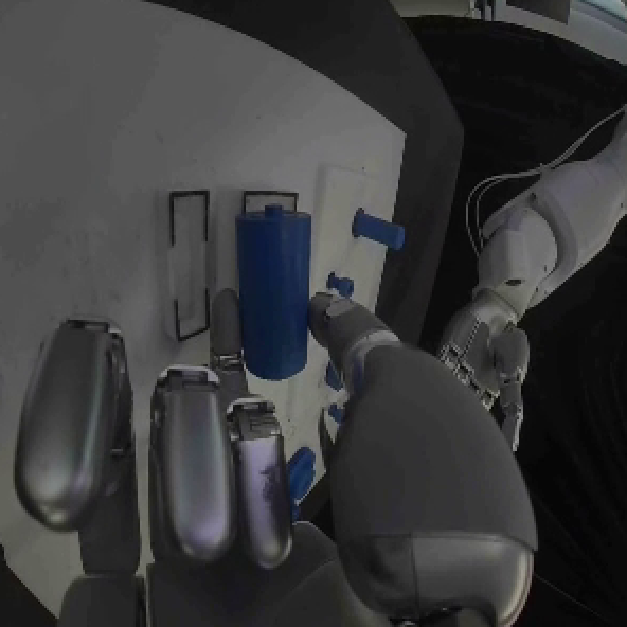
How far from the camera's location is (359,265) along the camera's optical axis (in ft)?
0.90

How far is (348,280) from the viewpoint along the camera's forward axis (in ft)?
0.73

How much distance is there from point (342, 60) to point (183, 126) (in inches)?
5.49

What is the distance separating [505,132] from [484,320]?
106.8cm

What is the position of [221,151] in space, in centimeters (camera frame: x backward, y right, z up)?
(-13.1, -4.4, 6.6)

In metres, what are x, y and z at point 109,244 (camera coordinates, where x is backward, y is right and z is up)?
(-0.097, -0.082, 0.025)

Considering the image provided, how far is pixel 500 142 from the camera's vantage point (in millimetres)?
975

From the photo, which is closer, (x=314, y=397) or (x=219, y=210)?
(x=219, y=210)

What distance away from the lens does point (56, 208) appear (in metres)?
0.08

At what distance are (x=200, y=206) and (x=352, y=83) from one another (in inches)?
6.36

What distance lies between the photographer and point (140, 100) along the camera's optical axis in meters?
0.09

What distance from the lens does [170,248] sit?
113 millimetres

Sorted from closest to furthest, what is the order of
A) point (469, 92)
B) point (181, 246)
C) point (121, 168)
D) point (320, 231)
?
point (121, 168) < point (181, 246) < point (320, 231) < point (469, 92)

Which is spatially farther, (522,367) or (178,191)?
(522,367)

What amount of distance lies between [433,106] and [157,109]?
0.40 meters

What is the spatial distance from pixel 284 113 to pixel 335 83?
5.9 centimetres

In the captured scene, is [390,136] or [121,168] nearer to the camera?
[121,168]

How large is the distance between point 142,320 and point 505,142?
4.378ft

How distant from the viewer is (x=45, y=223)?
0.242ft

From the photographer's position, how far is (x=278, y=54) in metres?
0.14

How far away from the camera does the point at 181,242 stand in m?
0.12

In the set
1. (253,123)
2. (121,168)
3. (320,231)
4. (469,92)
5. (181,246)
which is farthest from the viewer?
(469,92)

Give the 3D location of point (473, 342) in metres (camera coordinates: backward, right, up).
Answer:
(-0.312, 0.191, -0.023)
